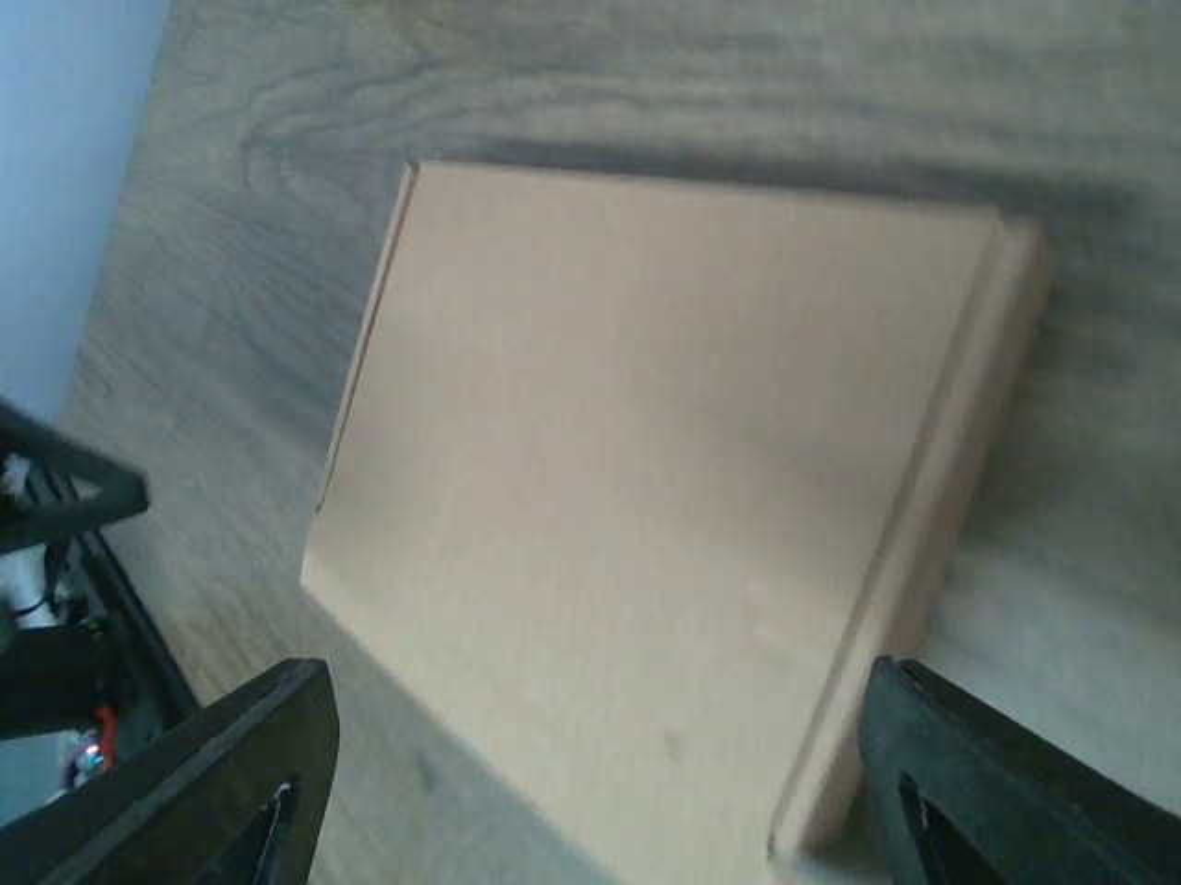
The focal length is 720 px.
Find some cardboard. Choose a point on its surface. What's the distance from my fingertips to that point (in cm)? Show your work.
Where the fingertips would meet: at (598, 702), depth ≈ 9.5 cm
Cardboard: at (667, 424), depth ≈ 17.2 cm
Ahead = object depth - fingertip depth = 17.2 - 9.5 = 7.7 cm
Right of the fingertips ≈ 1.7 cm
Down from the fingertips ≈ -3.9 cm
Straight-line distance = sqrt(ahead^2 + right^2 + down^2) = sqrt(7.7^2 + 1.7^2 + (-3.9)^2) = 8.8 cm
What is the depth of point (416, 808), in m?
0.261
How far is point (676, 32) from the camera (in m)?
0.226
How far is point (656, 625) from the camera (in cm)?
16.7
